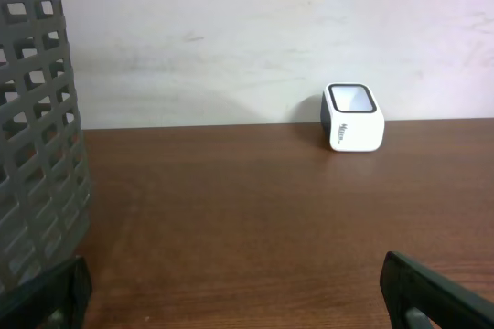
forward reach from the fingertips to the grey basket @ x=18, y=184	4.7 in
